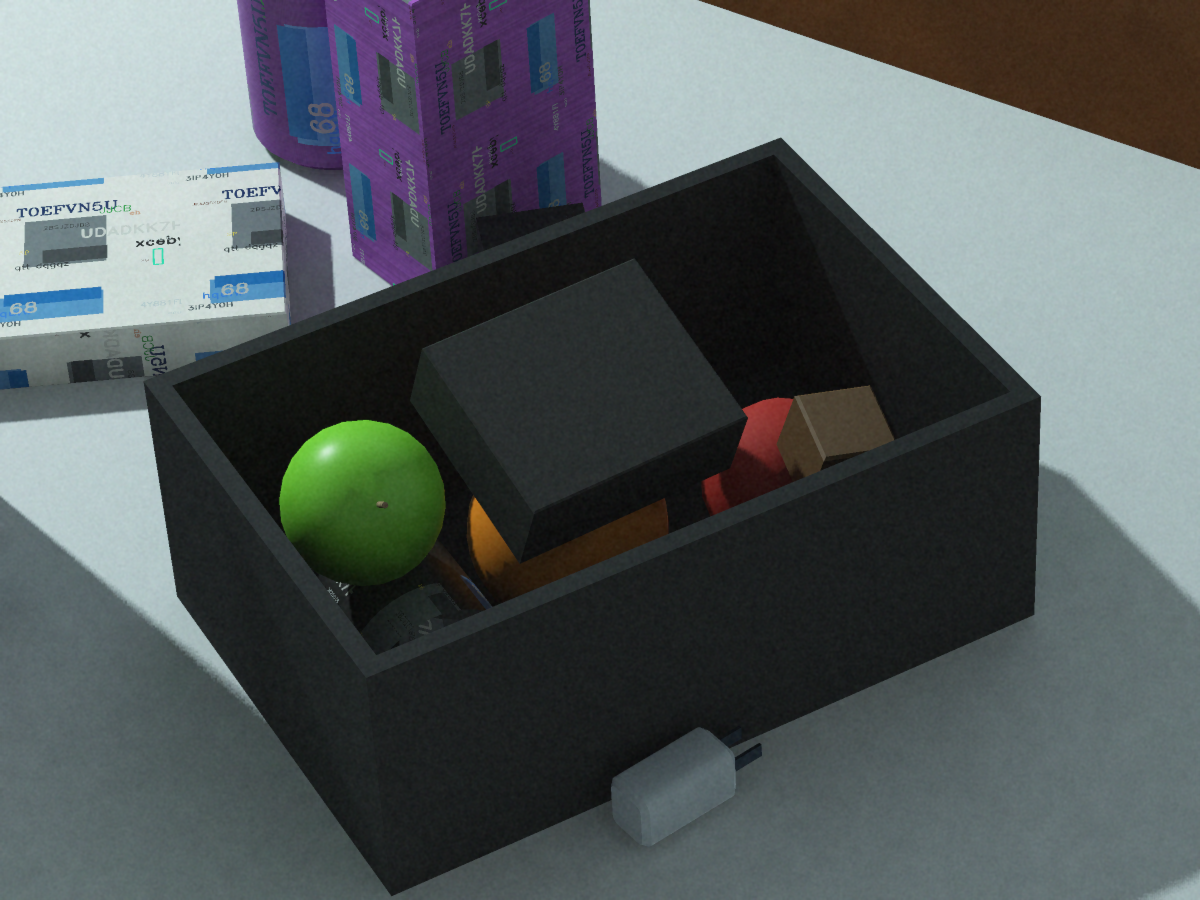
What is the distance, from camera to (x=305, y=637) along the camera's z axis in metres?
1.612

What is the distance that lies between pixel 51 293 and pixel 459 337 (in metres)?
0.285

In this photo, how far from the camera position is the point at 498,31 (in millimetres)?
1824

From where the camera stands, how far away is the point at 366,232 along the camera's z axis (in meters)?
1.913

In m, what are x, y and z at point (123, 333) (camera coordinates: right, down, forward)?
(-0.212, -0.052, 1.860)

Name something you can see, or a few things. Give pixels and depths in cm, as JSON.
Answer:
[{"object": "plug", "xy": [678, 784], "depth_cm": 163.9}]

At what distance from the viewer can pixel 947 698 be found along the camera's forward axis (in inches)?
67.07

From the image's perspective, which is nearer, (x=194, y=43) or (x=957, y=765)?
(x=957, y=765)

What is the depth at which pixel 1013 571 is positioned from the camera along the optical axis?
1714 mm

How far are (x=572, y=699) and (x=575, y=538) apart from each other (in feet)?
0.258

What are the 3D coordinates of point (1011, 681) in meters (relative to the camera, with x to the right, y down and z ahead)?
(0.168, 0.094, 1.709)

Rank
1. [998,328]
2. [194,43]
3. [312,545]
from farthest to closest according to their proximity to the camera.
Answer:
[194,43]
[998,328]
[312,545]

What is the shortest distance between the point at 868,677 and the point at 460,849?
18.8 cm

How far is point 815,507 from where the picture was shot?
1.629 metres

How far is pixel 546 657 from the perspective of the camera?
160.1 cm

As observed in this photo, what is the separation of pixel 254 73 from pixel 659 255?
10.89 inches

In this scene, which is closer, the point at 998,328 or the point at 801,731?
the point at 801,731

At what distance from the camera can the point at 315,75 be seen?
1941 mm
